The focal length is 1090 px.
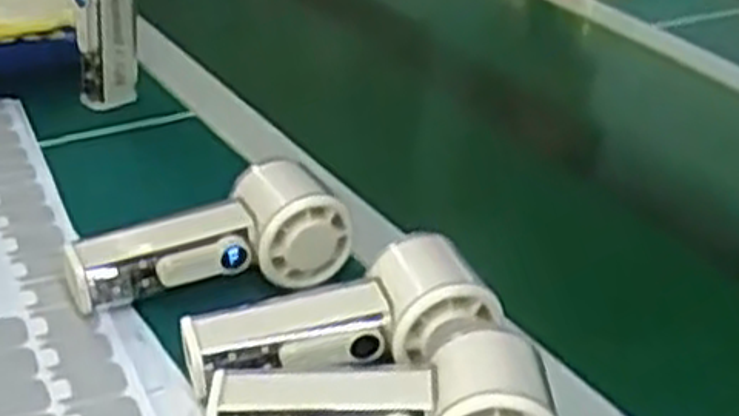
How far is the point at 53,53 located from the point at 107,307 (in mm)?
301

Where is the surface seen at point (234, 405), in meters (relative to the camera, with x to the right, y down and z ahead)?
(-0.060, 0.088, 0.484)

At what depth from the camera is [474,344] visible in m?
0.508

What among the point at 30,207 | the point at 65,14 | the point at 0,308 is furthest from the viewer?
the point at 65,14

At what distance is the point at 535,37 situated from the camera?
1152 millimetres

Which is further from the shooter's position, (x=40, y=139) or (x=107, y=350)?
(x=40, y=139)

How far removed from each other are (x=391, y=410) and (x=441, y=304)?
0.069 m

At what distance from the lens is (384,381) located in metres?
0.499

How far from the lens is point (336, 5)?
104.4 centimetres

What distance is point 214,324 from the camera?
0.533m

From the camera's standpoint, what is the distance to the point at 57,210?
658mm

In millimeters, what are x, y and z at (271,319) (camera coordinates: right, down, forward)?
(-48, 55, 534)

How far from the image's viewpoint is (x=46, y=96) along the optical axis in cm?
78.8

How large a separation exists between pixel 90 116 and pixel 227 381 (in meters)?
0.342

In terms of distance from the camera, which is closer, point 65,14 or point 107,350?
point 107,350

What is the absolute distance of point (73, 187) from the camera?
0.733m

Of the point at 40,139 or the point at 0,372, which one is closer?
the point at 0,372

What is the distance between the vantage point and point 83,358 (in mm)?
546

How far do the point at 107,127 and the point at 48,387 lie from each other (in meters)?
0.289

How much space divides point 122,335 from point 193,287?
0.048 metres

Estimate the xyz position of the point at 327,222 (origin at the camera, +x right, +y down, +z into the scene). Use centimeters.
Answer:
(-2.3, 0.8, 59.9)

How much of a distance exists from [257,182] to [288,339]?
0.417 ft

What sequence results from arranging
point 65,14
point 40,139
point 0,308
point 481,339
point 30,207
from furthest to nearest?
1. point 65,14
2. point 40,139
3. point 30,207
4. point 0,308
5. point 481,339
